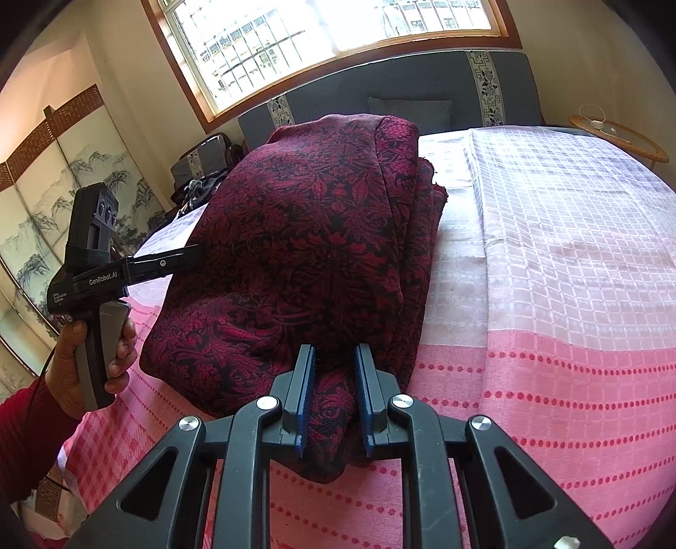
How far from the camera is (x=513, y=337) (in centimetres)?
11.2

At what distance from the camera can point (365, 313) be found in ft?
0.408

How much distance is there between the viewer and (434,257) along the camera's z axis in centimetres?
18.7

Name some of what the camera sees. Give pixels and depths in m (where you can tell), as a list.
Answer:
- window [330,33]
- dark red cloth [312,236]: 0.136 m

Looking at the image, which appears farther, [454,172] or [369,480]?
[454,172]

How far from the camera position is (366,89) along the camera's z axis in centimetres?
91.5

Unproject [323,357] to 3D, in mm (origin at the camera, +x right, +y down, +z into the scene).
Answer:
(-6, 36, 127)

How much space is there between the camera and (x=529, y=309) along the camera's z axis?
0.385ft

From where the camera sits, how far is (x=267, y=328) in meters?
0.136

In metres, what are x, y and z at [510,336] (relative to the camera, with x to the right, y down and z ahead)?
(0.093, 0.027, 0.114)

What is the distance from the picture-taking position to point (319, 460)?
0.085 m

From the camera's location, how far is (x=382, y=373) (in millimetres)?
96

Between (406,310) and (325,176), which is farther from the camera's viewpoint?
(325,176)

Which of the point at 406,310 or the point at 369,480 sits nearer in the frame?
the point at 369,480

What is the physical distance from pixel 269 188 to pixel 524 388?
0.612 feet

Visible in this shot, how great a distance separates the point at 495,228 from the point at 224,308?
8.23 inches

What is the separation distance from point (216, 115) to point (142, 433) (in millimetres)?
1867

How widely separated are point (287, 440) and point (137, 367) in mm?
265
